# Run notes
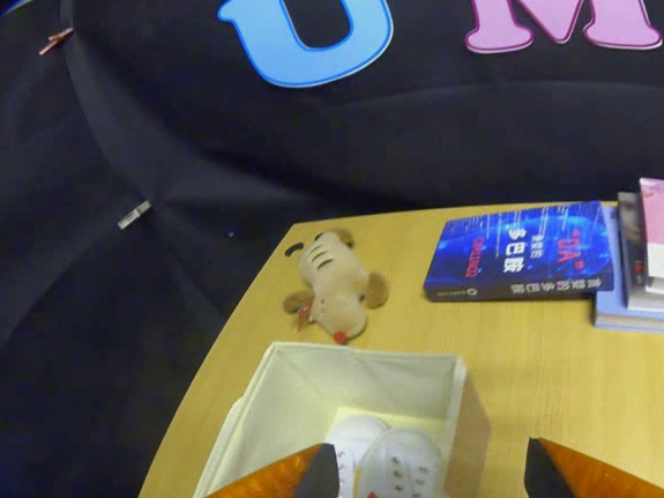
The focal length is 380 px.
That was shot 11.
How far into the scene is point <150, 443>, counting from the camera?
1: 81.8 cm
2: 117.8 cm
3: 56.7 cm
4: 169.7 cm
1
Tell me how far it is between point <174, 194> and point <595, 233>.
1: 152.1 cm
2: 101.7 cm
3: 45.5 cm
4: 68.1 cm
2
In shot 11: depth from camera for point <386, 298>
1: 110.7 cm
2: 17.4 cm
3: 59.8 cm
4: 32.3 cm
3
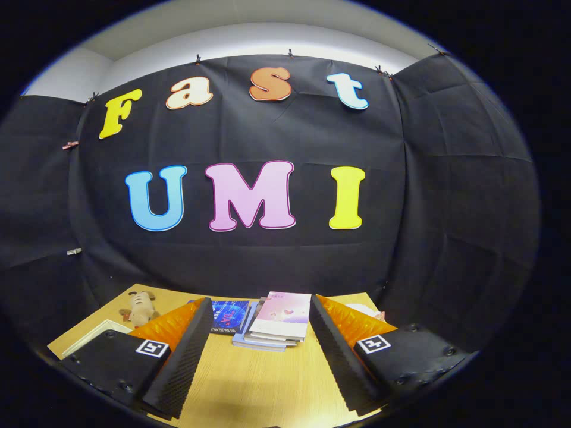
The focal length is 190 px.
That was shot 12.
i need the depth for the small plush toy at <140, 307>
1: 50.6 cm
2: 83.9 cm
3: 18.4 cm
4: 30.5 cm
1
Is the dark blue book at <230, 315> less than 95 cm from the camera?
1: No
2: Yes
2
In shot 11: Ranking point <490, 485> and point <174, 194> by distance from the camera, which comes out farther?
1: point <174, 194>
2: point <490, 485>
1
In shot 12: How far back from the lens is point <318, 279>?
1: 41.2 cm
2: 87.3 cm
2
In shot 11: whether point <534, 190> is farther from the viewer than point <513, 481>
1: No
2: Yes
2
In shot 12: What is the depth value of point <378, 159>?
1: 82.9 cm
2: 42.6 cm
1
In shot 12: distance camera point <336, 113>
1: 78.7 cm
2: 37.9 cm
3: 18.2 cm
1
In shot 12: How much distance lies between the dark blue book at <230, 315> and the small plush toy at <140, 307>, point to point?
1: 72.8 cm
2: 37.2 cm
2
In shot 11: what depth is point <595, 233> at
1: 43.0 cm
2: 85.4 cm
1
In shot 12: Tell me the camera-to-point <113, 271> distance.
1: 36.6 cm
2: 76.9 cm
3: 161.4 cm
2
